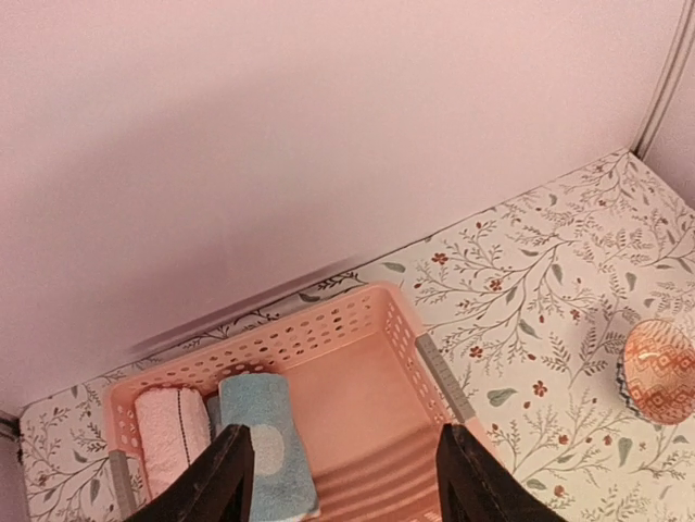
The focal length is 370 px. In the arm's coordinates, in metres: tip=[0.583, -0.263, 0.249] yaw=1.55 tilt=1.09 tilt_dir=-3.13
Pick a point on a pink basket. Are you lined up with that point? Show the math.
Pink basket: at (370, 412)
Spot straight below the gripper: (364, 478)
Gap right in the picture: about 0.008 m
Gap up in the picture: about 0.064 m
Picture right, in the arm's axes = (cos(yaw), sin(yaw)) = (cos(1.55), sin(1.55)) = (0.021, 1.000)
Picture up, in the arm's axes = (-sin(yaw), cos(yaw)) = (-1.000, 0.021)
Move = gap right * picture right + gap up * picture up = 0.008 * (0.021, 1.000) + 0.064 * (-1.000, 0.021) = (-0.064, 0.009) m
Goal = tip + move = (0.583, -0.263) + (-0.064, 0.009) = (0.519, -0.254) m
Distance to move = sqrt((-0.064)^2 + 0.009^2) = 0.065 m
Lined up (within 0.02 m)? 0.065 >= 0.02, so no
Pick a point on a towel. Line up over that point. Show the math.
Towel: at (172, 415)
Spot straight below the gripper: (364, 478)
Gap right in the picture: about -0.165 m
Gap up in the picture: about 0.041 m
Picture right, in the arm's axes = (cos(yaw), sin(yaw)) = (cos(1.55), sin(1.55)) = (0.021, 1.000)
Picture up, in the arm's axes = (-sin(yaw), cos(yaw)) = (-1.000, 0.021)
Move = gap right * picture right + gap up * picture up = -0.165 * (0.021, 1.000) + 0.041 * (-1.000, 0.021) = (-0.044, -0.164) m
Goal = tip + move = (0.583, -0.263) + (-0.044, -0.164) = (0.539, -0.427) m
Distance to move = sqrt((-0.044)^2 + (-0.164)^2) = 0.170 m
Lined up before moving (within 0.02 m)? 0.170 >= 0.02, so no
